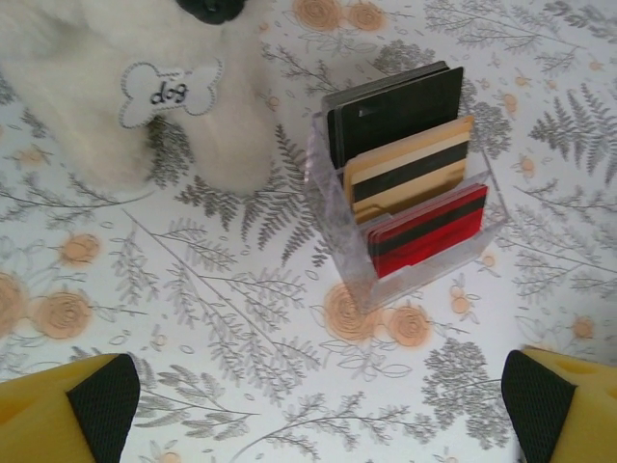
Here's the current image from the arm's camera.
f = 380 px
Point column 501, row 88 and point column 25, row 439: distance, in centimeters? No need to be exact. Roughly 37 cm in a straight line.
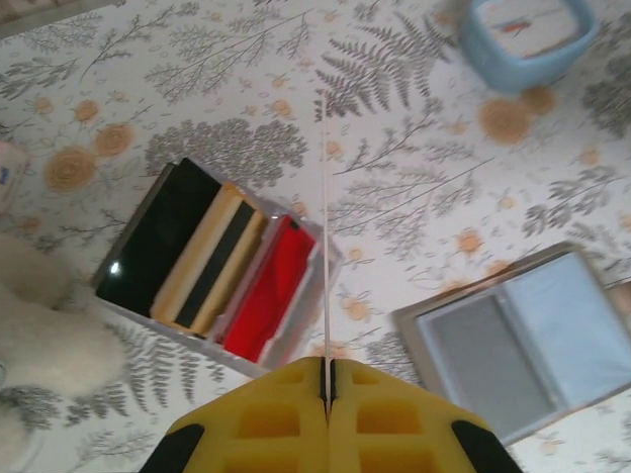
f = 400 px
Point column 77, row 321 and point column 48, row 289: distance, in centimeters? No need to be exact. Roughly 5 cm in a straight line.
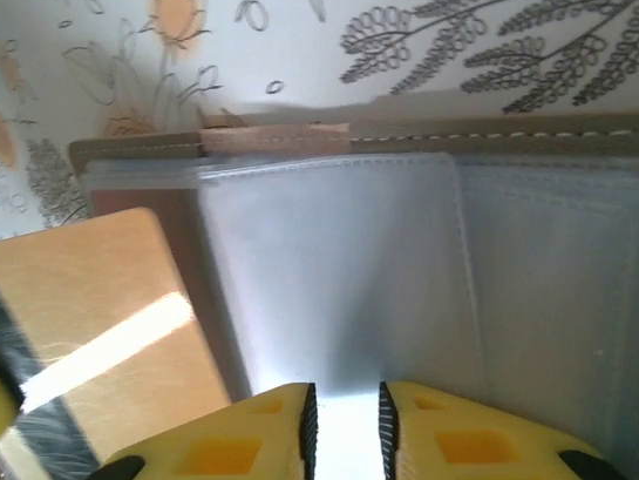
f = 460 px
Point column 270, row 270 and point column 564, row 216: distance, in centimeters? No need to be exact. Roughly 6 cm in a straight line.
